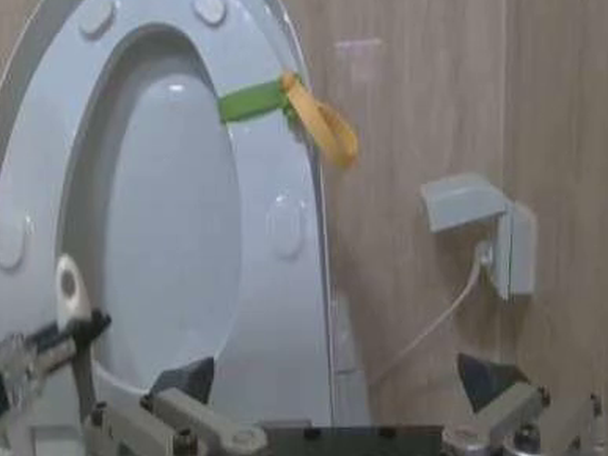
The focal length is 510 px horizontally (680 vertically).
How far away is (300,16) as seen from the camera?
83.0cm

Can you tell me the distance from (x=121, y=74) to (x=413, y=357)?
58.8 cm

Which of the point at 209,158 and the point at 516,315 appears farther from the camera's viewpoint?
the point at 516,315

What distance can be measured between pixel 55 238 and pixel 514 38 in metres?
0.676

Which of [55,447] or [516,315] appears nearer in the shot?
[55,447]

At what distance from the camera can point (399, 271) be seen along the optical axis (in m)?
0.876

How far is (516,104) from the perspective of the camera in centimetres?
77.1

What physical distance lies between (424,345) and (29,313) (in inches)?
24.18

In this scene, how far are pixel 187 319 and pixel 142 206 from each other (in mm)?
113

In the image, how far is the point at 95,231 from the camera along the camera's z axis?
1.933 feet

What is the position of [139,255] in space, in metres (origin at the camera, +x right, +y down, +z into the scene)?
(-0.194, 0.024, 0.600)

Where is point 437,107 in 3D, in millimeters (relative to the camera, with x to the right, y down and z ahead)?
(224, -151, 838)

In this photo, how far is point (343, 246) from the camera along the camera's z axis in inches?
34.60

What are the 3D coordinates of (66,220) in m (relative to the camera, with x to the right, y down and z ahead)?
(-0.257, -0.006, 0.554)

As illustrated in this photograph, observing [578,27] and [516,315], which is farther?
[516,315]

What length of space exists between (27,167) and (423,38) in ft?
1.957

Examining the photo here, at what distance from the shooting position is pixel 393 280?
879 millimetres

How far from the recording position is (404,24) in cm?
82.3

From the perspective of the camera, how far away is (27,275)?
1.766 ft

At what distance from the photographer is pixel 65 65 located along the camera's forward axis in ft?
1.851

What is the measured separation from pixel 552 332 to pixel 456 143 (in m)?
0.290
